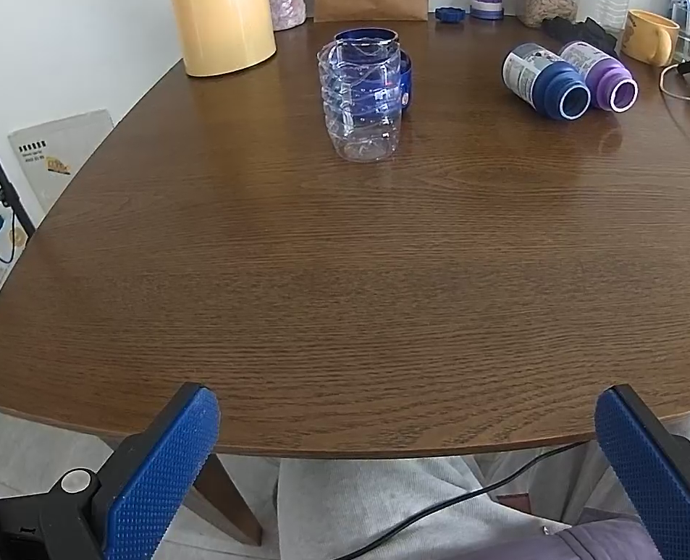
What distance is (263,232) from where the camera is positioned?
32.4cm

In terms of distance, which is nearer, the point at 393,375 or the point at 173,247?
the point at 393,375

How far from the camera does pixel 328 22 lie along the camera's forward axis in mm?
696

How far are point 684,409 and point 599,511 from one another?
0.532 ft

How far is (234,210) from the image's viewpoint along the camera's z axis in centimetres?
34.6

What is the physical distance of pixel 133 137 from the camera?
0.463 m

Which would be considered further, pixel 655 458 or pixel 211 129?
pixel 211 129

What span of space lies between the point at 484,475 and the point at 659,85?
1.859 feet

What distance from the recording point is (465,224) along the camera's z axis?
12.15 inches

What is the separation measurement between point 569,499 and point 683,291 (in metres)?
0.230

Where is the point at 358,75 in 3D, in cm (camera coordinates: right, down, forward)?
(0.7, -16.1, 32.7)

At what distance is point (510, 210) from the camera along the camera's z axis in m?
0.315

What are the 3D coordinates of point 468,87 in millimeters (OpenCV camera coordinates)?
(138, -222, 466)

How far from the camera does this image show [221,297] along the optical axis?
0.934 ft

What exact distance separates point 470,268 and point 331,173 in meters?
0.149

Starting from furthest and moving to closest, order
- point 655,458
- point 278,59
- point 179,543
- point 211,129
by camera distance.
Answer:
point 179,543 → point 278,59 → point 211,129 → point 655,458

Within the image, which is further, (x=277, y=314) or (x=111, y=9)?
(x=111, y=9)

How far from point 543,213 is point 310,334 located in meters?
0.193

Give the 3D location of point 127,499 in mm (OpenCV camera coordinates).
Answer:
(-42, 41, 69)

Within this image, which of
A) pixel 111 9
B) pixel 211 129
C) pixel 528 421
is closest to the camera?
pixel 528 421

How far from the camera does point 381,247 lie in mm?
301

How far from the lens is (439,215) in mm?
317

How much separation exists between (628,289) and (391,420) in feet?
0.587
